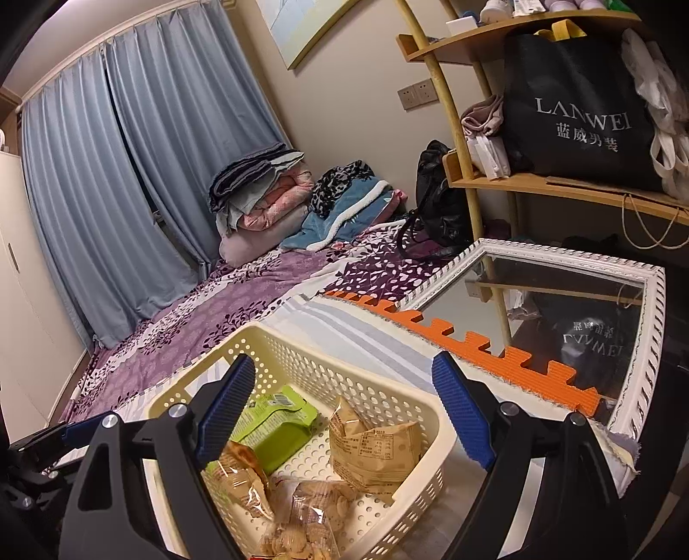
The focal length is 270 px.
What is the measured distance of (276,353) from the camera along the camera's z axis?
310mm

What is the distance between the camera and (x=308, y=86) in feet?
3.818

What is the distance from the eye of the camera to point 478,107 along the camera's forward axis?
0.417 m

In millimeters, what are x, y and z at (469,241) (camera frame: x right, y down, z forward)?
(348, -119, 669)

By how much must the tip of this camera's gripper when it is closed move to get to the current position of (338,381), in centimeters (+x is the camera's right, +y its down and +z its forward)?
(-0.6, 4.3, 7.6)

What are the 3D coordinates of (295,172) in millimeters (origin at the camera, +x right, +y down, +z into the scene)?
(-253, -586, 1294)

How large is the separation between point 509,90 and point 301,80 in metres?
1.276

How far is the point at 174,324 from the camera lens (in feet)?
3.459

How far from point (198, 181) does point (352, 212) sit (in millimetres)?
1077

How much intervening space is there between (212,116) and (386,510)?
1946 mm

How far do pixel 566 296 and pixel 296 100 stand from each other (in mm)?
1649

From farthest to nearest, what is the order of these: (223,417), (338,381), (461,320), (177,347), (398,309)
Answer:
(177,347), (398,309), (461,320), (338,381), (223,417)

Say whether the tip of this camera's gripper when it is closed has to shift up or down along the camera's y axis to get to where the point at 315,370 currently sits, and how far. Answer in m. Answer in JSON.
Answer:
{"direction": "down", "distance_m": 0.042}

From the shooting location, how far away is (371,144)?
1.085 m

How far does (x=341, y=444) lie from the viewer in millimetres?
172

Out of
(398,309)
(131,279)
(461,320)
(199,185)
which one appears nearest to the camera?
(461,320)

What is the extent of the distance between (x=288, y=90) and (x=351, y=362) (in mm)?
1693

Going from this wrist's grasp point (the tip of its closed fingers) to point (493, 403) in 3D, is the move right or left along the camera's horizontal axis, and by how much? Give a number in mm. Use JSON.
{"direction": "right", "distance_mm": 51}

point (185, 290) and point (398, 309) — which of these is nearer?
point (398, 309)

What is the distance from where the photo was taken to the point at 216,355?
293 mm

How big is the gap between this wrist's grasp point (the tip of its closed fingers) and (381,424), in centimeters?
10.1

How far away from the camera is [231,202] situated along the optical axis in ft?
3.926

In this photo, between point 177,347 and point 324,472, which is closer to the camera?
point 324,472

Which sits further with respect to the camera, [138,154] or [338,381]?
[138,154]

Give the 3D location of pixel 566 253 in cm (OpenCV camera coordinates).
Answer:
(37.6, -5.1, 32.8)

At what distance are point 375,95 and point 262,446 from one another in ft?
3.810

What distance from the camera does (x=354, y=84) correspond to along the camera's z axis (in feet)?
3.013
